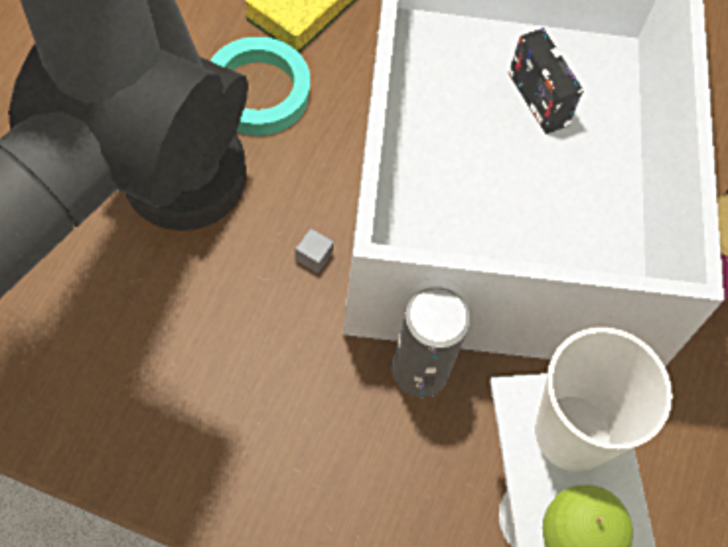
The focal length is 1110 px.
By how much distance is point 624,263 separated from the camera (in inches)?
42.88

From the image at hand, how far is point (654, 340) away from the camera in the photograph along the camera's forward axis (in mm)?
981

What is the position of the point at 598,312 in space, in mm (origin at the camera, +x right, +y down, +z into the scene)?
(199, 33, 940)

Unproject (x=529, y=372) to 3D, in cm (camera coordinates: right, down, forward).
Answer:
(15.4, 9.1, 103.9)

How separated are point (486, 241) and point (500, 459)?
0.213 m

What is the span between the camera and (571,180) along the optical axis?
44.28 inches

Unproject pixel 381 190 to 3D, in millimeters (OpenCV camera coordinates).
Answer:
(18, -83, 1104)

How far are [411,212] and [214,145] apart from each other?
0.227 metres

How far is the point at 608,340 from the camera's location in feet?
2.649

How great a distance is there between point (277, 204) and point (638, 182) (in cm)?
37.0

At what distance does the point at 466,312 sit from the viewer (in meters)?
0.914

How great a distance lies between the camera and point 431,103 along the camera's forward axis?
115.2cm

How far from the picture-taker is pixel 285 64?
1146 millimetres

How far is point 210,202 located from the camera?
1.050 meters

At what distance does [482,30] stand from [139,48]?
0.624 meters

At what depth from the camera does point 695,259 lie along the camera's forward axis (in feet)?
3.068
